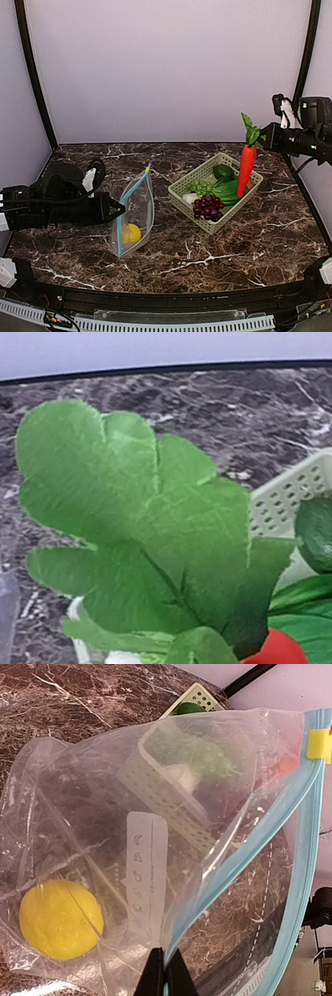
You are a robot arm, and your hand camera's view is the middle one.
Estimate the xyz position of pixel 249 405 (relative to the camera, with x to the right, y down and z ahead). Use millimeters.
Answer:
(107, -118, 545)

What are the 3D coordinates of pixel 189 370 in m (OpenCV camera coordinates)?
(0.034, -0.188, 0.629)

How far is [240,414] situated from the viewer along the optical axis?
1.785 feet

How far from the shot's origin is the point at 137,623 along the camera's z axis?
0.392ft

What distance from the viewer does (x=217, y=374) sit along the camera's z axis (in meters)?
0.599

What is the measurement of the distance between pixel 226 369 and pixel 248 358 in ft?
0.140

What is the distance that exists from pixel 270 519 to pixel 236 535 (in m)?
0.312

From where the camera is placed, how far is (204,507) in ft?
0.368

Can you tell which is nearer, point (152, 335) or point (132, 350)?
point (152, 335)

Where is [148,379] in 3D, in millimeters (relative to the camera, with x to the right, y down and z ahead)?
(-28, -181, 657)

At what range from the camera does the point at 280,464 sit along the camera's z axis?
1.583 feet

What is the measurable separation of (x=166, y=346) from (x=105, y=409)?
0.135m

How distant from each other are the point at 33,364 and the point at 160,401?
0.345m

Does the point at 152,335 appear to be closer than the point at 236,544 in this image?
No

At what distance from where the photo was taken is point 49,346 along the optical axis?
2.446 feet

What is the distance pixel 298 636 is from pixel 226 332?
16.81 inches

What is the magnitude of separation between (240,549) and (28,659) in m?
0.465

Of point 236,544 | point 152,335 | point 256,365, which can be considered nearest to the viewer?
point 236,544

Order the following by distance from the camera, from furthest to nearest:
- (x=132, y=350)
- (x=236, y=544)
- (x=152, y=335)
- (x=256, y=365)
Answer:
(x=132, y=350)
(x=152, y=335)
(x=256, y=365)
(x=236, y=544)

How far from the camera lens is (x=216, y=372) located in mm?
603

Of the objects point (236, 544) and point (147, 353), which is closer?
point (236, 544)

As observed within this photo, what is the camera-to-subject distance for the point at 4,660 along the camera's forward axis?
480mm

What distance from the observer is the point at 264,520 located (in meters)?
0.410
